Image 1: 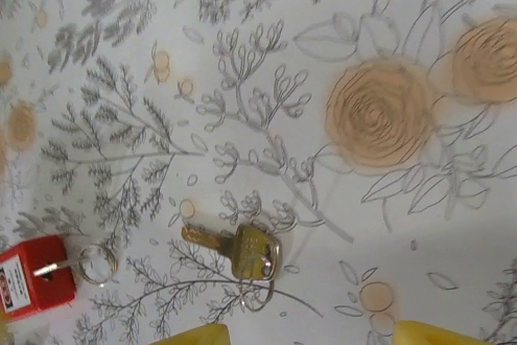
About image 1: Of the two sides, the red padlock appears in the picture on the left.
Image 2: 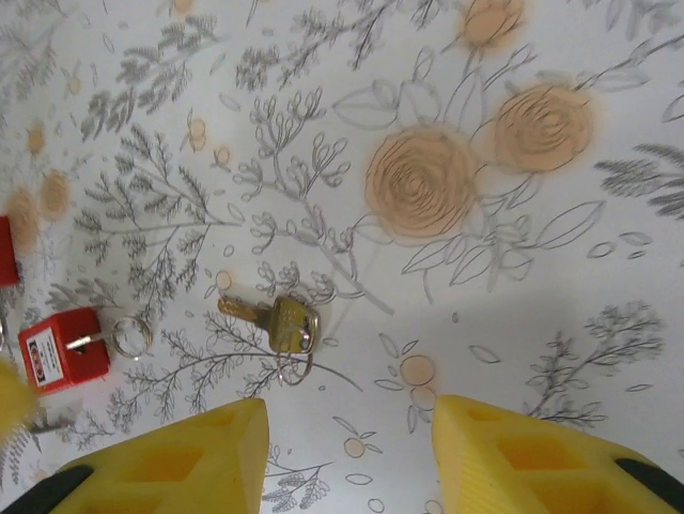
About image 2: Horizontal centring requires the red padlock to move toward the right.
